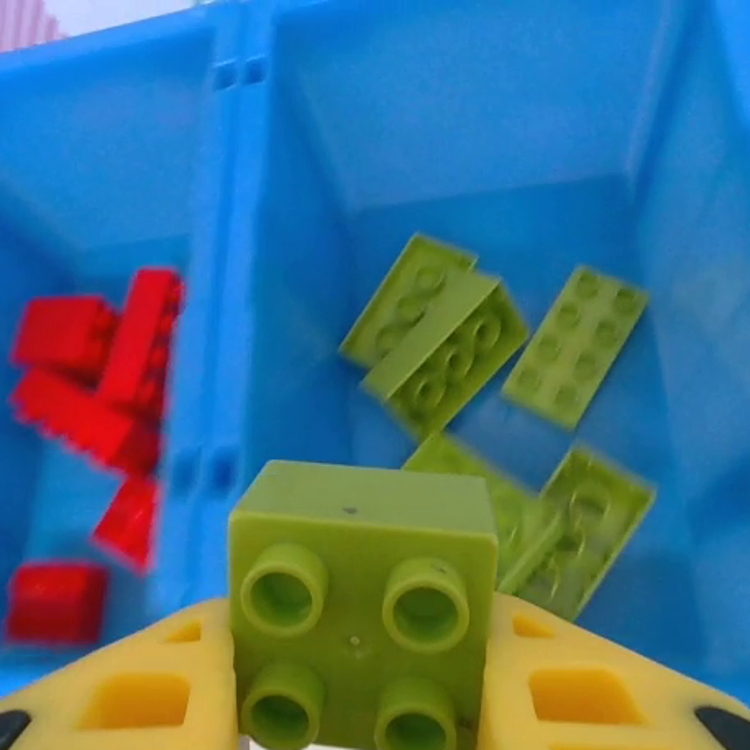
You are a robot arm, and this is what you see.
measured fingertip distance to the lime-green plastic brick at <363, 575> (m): 0.027
